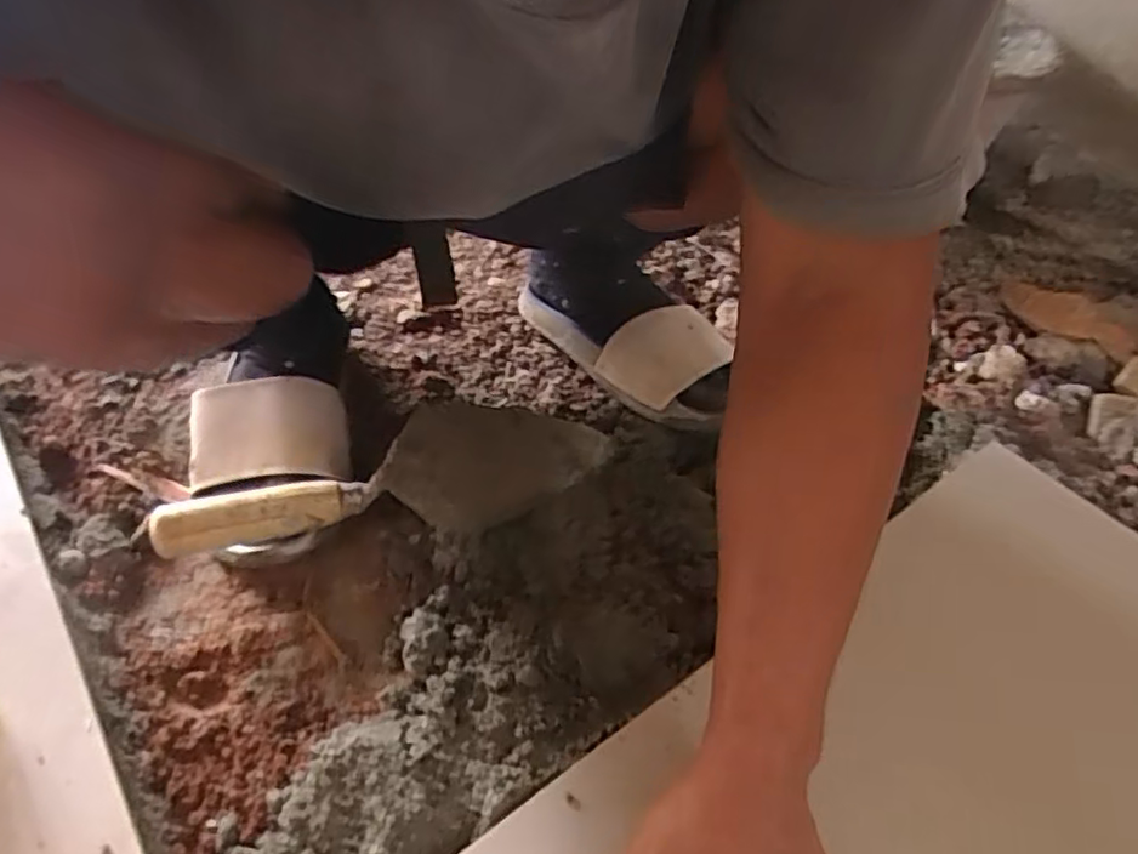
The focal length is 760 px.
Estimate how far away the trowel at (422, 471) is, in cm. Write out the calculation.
Edge pixels: (154, 509), (609, 456)
True span ≈ 30.8 cm
Span in the image = √((609 - 154)² + (509 - 456)²) = 458 px
Distance from the camera = focal length × true span / span in the image = 760 × 30.8 / 458 = 51.1 cm
